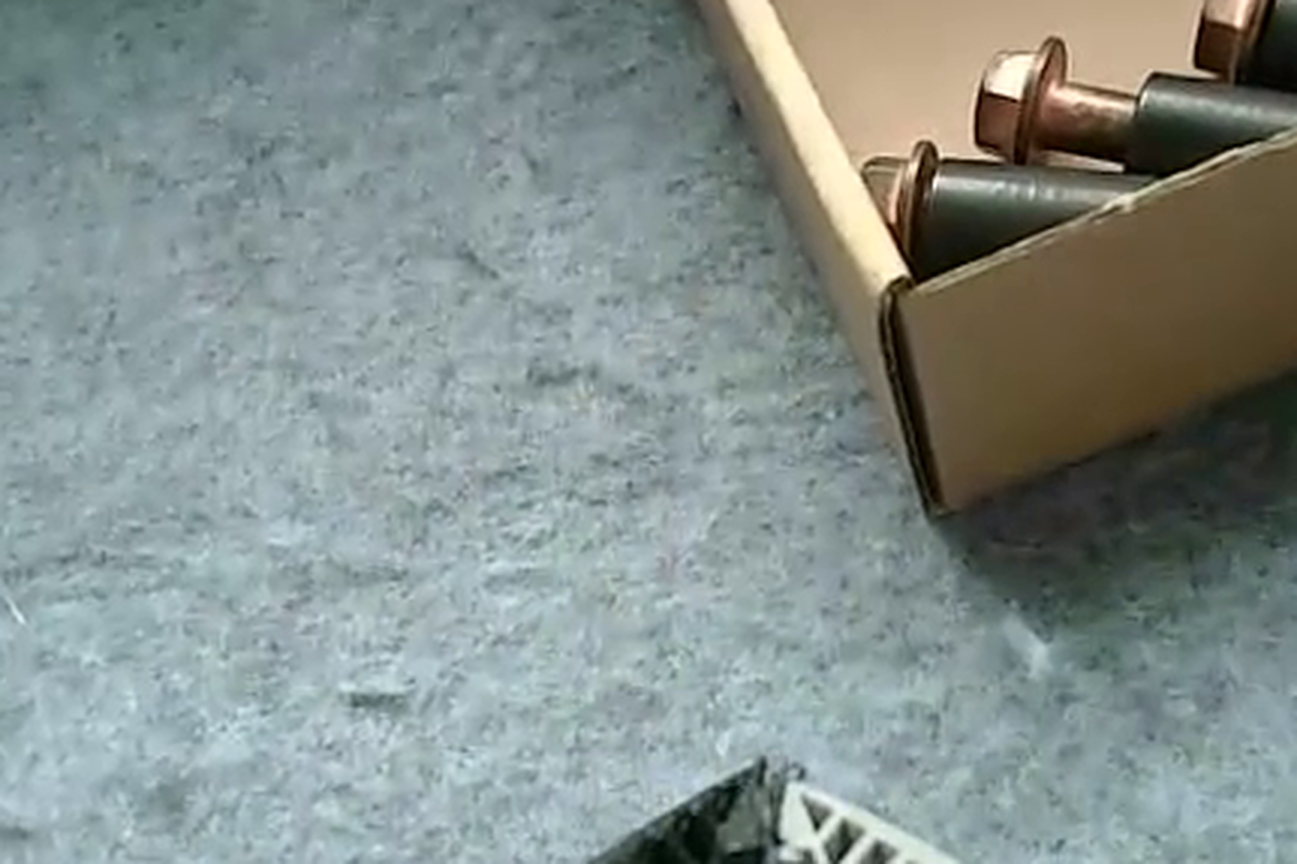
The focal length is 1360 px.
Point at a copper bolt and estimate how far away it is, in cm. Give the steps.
Position in the image: (1033, 115)
Opposite edges: (976, 99), (1132, 99)
Apparent size = 1132 - 976 = 156 px
True size ≈ 2.2 cm
Distance from the camera = focal length * true size / apparent size = 1360 * 2.2 / 156 = 19.2 cm
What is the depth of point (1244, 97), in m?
0.189
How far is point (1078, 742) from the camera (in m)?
0.173
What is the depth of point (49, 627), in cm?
21.1
